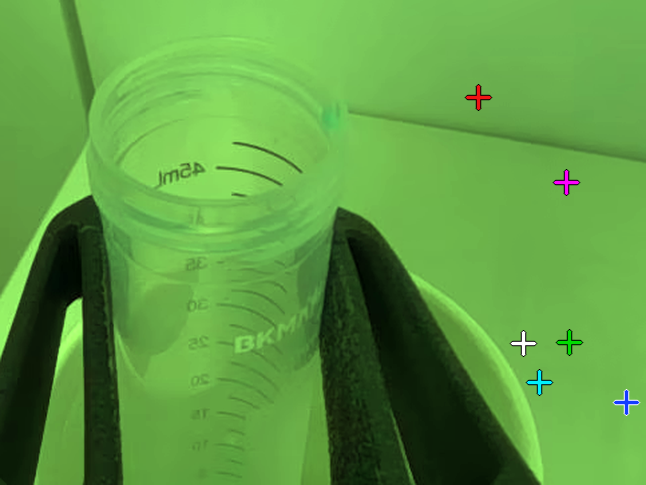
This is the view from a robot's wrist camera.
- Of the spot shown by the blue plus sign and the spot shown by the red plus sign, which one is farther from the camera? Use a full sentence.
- For the spot shown by the red plus sign versus the spot shown by the blue plus sign, the deeper object is the spot shown by the red plus sign.
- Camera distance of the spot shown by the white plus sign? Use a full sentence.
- The depth of the spot shown by the white plus sign is 276 millimeters.
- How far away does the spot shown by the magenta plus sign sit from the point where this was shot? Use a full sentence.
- The camera is separated from the spot shown by the magenta plus sign by 303 millimeters.
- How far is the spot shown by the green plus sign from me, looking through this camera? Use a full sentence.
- The scene depth at the spot shown by the green plus sign is 270 millimeters.
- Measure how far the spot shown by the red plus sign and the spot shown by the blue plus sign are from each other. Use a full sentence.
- A straight line from the spot shown by the red plus sign to the spot shown by the blue plus sign would be 110 millimeters long.
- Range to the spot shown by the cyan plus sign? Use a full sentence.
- The spot shown by the cyan plus sign is at a depth of 267 millimeters.
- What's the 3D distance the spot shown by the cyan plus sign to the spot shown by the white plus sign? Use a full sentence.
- The vector from the spot shown by the cyan plus sign to the spot shown by the white plus sign has a length of 14 millimeters.
